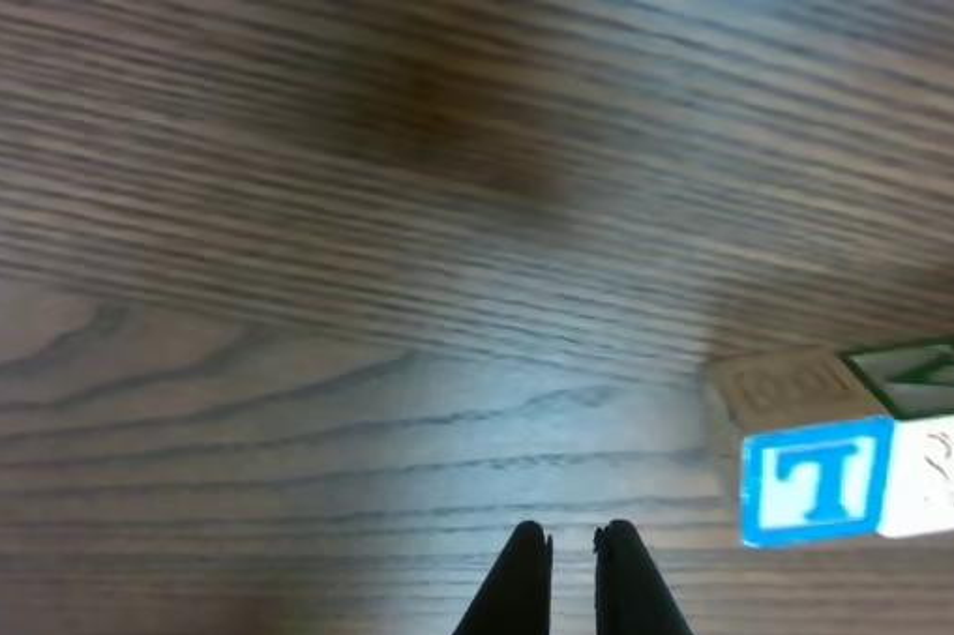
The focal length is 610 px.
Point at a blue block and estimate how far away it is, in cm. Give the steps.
Location: (816, 467)
Endpoints: (742, 494), (887, 473)
Size in the image = √((887 - 742)² + (494 - 473)²) = 147 px
Actual size ≈ 3.0 cm
Distance from the camera = focal length × actual size / size in the image = 610 × 3.0 / 147 = 12.4 cm
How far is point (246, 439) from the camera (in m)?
0.147
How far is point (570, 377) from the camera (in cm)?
14.4
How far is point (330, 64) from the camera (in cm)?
11.2
